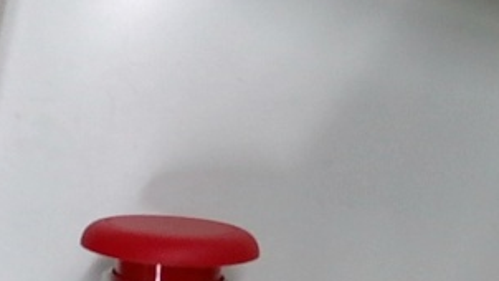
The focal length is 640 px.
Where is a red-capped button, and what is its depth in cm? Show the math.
Pixel: (167, 253)
Endpoints: (99, 253), (258, 253)
Size in pixels = 258 - 99 = 159 px
True size: about 3.4 cm
Distance = focal length * true size / size in pixels = 640 * 3.4 / 159 = 13.7 cm
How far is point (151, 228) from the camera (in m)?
0.14
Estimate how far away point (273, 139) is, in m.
0.17
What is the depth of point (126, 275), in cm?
13.8
